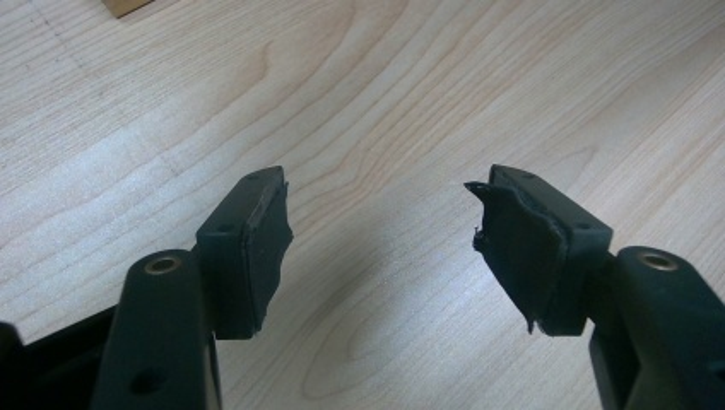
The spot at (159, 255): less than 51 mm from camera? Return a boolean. False
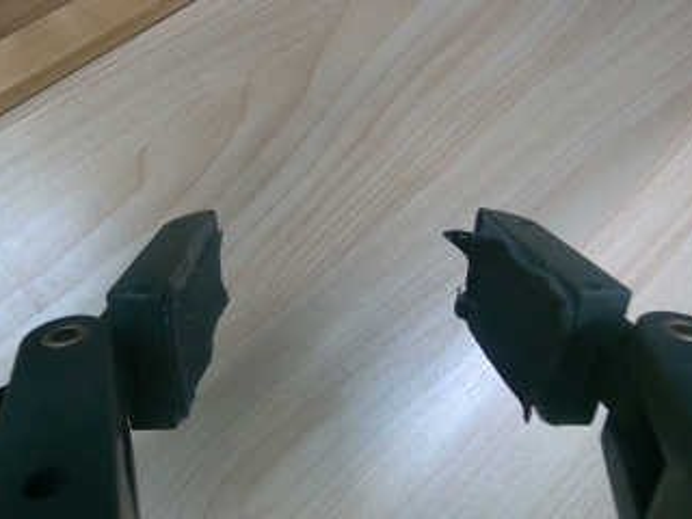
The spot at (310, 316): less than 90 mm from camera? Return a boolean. False
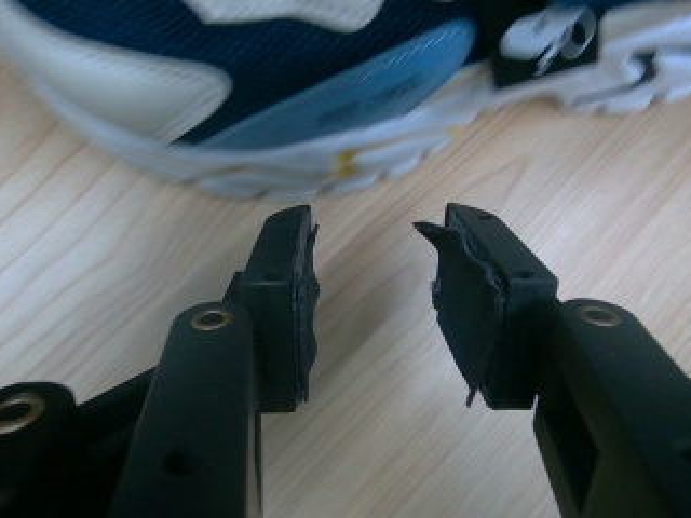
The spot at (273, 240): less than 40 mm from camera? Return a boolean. False
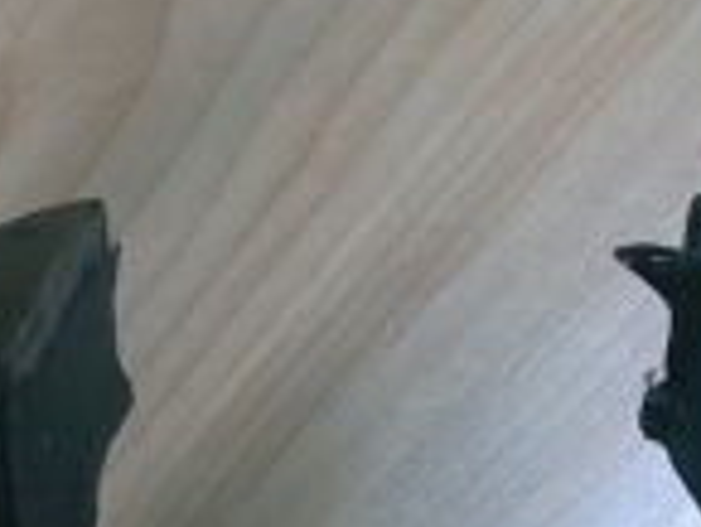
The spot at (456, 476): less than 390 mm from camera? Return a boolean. True
